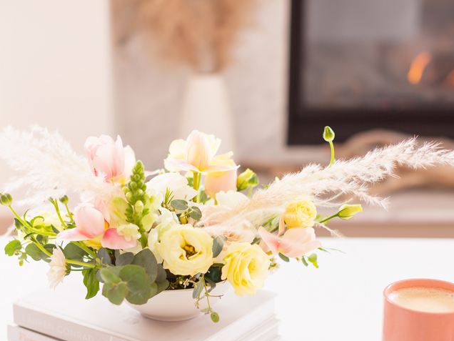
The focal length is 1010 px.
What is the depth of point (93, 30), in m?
2.435
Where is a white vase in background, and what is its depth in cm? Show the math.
Position in the image: (208, 109)
Edge pixels: (196, 74), (223, 153)
Size in the image = √((223 - 196)² + (153 - 74)²) = 83 px
Physical size ≈ 20.8 cm
Depth = focal length · physical size / size in the image = 1010 · 20.8 / 83 = 253.1 cm
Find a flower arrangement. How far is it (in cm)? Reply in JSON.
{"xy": [178, 212], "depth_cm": 102.5}
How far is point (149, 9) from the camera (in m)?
2.559
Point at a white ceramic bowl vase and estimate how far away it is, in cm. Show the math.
Position in the image: (178, 304)
Edge pixels: (133, 309), (230, 287)
Size in the image = √((230 - 133)² + (309 - 287)²) = 99 px
Physical size ≈ 10.2 cm
Depth = focal length · physical size / size in the image = 1010 · 10.2 / 99 = 104.1 cm
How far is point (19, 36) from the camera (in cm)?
242.8
